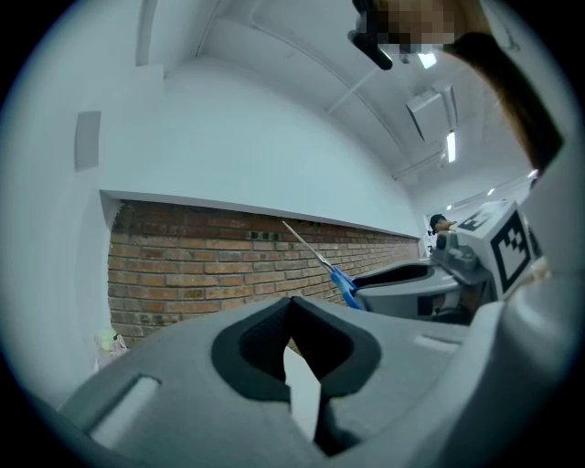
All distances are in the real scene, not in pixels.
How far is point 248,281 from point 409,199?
4997 millimetres

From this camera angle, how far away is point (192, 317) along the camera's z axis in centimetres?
47.6

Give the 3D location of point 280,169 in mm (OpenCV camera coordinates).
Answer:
(-71, -371, 787)

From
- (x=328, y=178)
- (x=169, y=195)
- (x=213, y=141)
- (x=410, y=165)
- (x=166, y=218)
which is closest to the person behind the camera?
(x=169, y=195)

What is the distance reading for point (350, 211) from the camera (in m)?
1.123

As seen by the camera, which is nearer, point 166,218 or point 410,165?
point 166,218

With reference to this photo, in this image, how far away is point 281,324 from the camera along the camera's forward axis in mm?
89

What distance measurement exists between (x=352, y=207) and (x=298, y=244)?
63.4 centimetres

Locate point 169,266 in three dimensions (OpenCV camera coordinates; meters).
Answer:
(-0.541, 0.156, 0.485)

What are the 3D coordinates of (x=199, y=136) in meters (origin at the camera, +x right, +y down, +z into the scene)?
(-0.468, -0.481, 0.543)

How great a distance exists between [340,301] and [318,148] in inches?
51.54

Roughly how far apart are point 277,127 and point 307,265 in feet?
3.372

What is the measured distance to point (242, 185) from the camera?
24.72 inches

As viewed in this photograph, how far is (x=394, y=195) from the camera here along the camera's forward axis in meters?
2.353

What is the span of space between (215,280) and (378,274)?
663mm

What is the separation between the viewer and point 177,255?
20.34 inches

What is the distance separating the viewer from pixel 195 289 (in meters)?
0.522

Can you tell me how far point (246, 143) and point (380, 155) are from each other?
3105mm

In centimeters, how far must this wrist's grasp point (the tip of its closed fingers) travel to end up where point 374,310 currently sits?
7.1

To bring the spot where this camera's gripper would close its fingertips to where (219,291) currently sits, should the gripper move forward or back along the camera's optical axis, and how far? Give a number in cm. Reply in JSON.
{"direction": "forward", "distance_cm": 47.1}

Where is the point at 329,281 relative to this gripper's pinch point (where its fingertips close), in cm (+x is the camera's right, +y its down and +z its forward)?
(27.2, 32.6, 86.6)

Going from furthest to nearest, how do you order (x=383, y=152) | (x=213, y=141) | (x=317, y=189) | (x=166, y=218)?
(x=383, y=152) > (x=317, y=189) > (x=213, y=141) > (x=166, y=218)

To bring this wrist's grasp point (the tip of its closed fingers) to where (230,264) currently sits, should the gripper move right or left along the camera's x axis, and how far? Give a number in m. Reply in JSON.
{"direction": "left", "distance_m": 0.312}

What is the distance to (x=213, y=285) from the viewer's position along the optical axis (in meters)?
0.572

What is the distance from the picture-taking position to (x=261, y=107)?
33.89 inches

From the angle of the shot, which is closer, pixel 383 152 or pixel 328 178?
pixel 328 178

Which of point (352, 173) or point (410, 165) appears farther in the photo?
point (410, 165)
